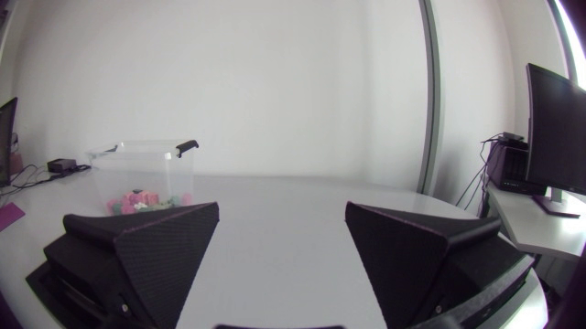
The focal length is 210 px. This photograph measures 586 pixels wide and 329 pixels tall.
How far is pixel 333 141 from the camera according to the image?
80.8 cm

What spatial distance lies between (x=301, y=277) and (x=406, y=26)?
1.049m

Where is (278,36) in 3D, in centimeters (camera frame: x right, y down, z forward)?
(-2.3, -45.5, 71.2)

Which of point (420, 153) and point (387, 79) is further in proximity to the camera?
point (420, 153)

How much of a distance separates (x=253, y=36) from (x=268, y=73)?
0.554ft

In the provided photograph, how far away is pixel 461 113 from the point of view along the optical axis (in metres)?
0.808

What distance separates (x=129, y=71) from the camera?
0.694m

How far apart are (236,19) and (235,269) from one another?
0.829m

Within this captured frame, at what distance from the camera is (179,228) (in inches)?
2.54

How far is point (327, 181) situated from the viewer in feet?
2.490

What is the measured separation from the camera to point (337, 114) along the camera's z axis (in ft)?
2.584

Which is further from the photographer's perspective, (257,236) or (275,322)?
(257,236)

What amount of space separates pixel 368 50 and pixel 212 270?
2.939ft

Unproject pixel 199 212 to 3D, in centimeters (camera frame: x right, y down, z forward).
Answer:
(-3.6, 2.5, 8.0)

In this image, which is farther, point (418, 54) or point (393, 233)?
point (418, 54)

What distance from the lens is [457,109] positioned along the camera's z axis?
802 mm

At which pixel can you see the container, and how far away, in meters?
(145, 174), 0.359 meters

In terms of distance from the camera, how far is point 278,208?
1.755 ft
